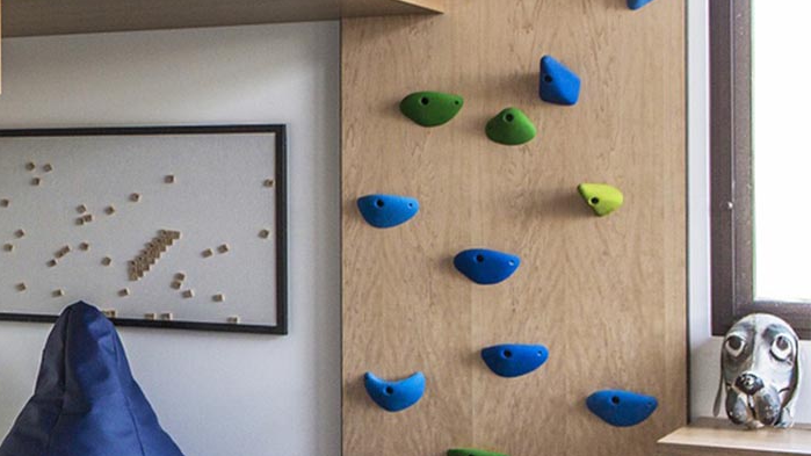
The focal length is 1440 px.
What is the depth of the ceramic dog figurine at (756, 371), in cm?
344.7
